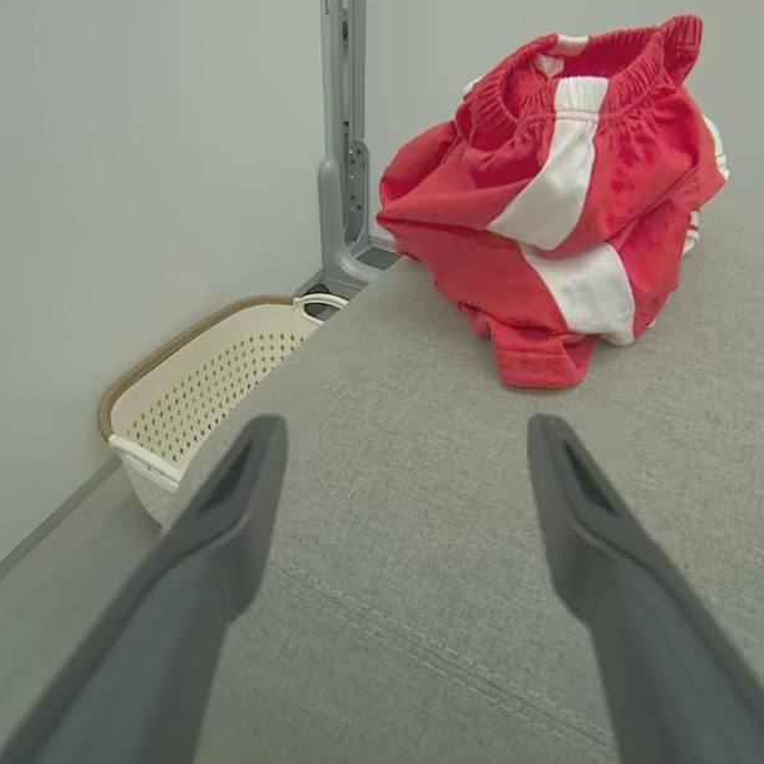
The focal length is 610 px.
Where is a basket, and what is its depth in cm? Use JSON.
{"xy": [203, 382], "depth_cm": 71.6}
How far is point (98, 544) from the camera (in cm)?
62.0
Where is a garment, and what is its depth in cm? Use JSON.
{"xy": [560, 209], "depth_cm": 26.0}
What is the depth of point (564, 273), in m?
0.284
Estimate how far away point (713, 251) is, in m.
0.415
